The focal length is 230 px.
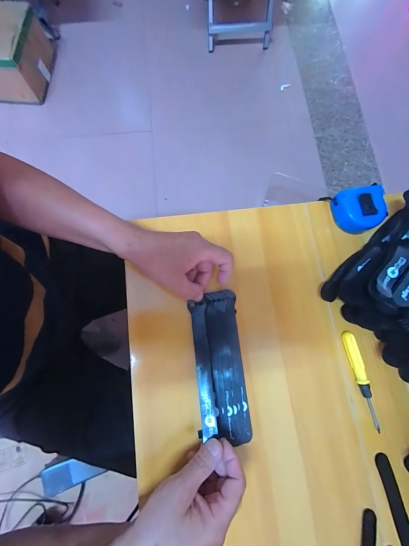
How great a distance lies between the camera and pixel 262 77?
106.4cm

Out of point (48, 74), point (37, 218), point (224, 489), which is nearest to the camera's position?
point (224, 489)

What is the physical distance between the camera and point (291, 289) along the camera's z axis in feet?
1.152

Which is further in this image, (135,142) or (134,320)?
(135,142)

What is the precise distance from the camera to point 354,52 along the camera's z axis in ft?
4.301

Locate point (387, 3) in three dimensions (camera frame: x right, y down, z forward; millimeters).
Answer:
(951, -1399, 1189)

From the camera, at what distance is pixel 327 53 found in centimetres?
108.3

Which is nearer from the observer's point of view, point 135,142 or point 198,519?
point 198,519

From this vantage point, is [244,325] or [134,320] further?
[134,320]

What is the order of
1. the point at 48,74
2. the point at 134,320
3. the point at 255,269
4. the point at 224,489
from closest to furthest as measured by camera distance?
the point at 224,489
the point at 255,269
the point at 134,320
the point at 48,74

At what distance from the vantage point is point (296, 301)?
0.348m

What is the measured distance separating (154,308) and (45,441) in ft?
0.960

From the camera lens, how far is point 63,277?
17.42 inches

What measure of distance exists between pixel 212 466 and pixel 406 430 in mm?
272

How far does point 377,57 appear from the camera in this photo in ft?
4.208

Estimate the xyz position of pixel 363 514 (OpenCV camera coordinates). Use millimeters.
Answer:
(203, 308, 291)

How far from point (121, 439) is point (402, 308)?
0.482m

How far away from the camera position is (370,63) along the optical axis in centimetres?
131.0

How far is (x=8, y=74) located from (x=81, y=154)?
0.331 meters

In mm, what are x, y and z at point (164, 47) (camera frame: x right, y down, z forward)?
(-208, -1175, 1190)

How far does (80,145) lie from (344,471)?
129.9 centimetres

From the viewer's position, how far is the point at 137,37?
1.175 m

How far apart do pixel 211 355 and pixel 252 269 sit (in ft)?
0.471
